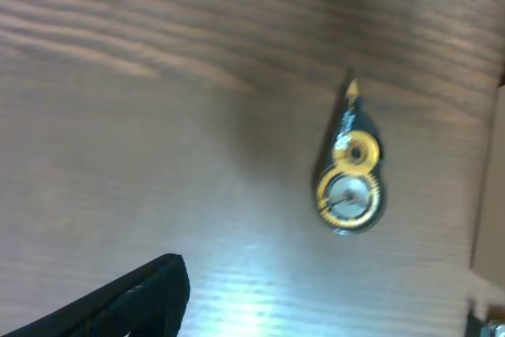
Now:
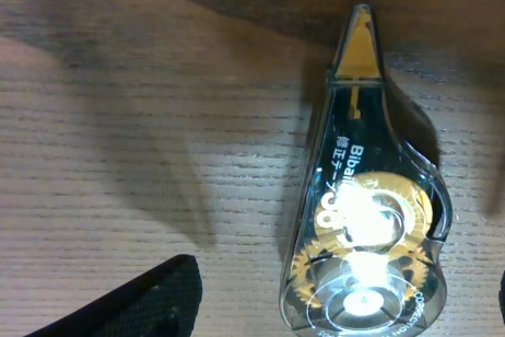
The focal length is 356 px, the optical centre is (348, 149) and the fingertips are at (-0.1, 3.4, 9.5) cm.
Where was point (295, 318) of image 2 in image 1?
[320, 203]
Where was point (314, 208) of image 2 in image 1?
[334, 142]
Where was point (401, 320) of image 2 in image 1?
[367, 208]
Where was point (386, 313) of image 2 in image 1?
[357, 203]
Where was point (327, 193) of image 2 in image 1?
[339, 135]
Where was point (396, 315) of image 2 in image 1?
[361, 205]
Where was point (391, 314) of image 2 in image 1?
[362, 205]
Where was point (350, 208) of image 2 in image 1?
[347, 142]
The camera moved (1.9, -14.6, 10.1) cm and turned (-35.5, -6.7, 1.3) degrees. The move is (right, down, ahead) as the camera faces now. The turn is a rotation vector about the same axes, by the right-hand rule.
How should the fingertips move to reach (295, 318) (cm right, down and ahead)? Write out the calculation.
Same point in image 1: (320, 203)
Lens distortion: small
Corrected for the turn = (320, 203) rotated by (35.5, 6.7, -1.3) degrees = (361, -31)
Disparity in y = -31 − 318 = -349 px
Pixels from centre = -31 − 149 = -180 px
Depth = (focal length × move down − pixels from centre × move ahead) / disparity = (356 × (-14.6) − (-180) × 10.1) / (-349) = (-5197.6 − (-1818)) / (-349) = -3379.6 / (-349) = 9.7 cm
Right of the camera = (x − centre x) × depth / focal length = (295 − 348) × 9.7 / 356 = -1.4 cm
Down from the camera = (y − centre y) × depth / focal length = (318 − 149) × 9.7 / 356 = 4.6 cm
Offset = (right, down, depth) − fingertips = (-1.4, 4.6, 9.7) − (-0.1, 3.4, 9.5) = (-1.3, 1.2, 0.2) cm
Between the fingers? maybe
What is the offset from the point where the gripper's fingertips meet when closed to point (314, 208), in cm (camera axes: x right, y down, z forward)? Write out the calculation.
Same point in image 1: (334, 142)
Lens distortion: small
Corrected for the turn = (334, 142) rotated by (35.5, 6.7, -1.3) degrees = (376, -116)
Disparity in y = -116 − 208 = -324 px
Pixels from centre = -116 − 149 = -265 px
Depth = (focal length × move down − pixels from centre × move ahead) / disparity = (356 × (-14.6) − (-265) × 10.1) / (-324) = (-5197.6 − (-2676.5)) / (-324) = -2521.1 / (-324) = 7.8 cm
Right of the camera = (x − centre x) × depth / focal length = (314 − 348) × 7.8 / 356 = -0.7 cm
Down from the camera = (y − centre y) × depth / focal length = (208 − 149) × 7.8 / 356 = 1.3 cm
Offset = (right, down, depth) − fingertips = (-0.7, 1.3, 7.8) − (-0.1, 3.4, 9.5) = (-0.6, -2.1, -1.7) cm
Between the fingers? no
